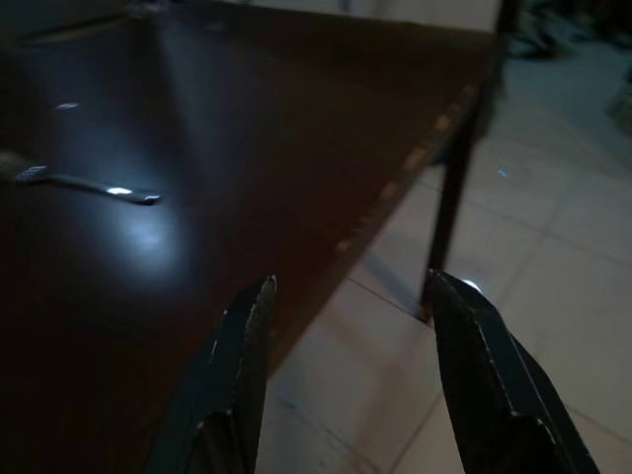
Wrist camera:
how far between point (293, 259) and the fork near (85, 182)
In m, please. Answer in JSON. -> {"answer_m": 0.186}
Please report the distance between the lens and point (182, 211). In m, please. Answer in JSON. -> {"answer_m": 0.275}
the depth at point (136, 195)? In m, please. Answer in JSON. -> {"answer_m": 0.291}
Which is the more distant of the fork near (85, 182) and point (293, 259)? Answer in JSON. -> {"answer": "fork near (85, 182)"}
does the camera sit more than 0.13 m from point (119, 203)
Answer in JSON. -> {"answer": true}
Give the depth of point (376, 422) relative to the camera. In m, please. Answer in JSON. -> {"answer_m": 0.812}
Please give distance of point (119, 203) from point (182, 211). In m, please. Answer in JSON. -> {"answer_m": 0.049}
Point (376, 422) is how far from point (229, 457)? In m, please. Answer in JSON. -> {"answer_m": 0.824}
